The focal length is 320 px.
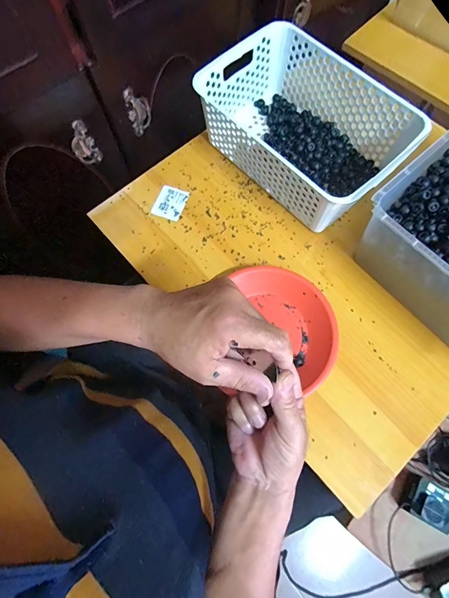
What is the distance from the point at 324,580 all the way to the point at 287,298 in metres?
0.764

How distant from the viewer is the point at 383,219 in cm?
37.2

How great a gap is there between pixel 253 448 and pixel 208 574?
131 millimetres

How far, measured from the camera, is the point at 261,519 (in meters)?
0.298

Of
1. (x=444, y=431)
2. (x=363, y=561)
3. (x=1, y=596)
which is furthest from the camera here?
(x=363, y=561)

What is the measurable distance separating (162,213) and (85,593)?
0.475 m

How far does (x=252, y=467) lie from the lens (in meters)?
0.297

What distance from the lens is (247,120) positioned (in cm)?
59.7

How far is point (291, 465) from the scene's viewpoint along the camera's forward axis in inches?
11.14

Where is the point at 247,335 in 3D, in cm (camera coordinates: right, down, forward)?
(1.7, 2.8, 24.2)

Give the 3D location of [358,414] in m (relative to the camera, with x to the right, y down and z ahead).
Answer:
(0.184, 0.158, 0.436)

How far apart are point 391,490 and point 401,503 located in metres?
0.029

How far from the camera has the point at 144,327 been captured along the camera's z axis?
0.901 ft

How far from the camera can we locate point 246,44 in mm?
504

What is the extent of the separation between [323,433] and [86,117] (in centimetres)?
60.6

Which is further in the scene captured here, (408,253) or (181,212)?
(181,212)

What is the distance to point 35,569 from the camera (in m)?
0.156

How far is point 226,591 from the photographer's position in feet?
0.972

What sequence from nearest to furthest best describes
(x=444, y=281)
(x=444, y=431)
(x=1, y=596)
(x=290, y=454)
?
(x=1, y=596)
(x=290, y=454)
(x=444, y=281)
(x=444, y=431)

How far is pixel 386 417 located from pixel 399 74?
2.260 ft

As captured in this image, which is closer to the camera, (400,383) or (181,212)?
(400,383)

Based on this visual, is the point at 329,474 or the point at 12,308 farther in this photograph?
the point at 329,474

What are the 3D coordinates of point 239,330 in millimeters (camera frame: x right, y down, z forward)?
(11, 24, 242)
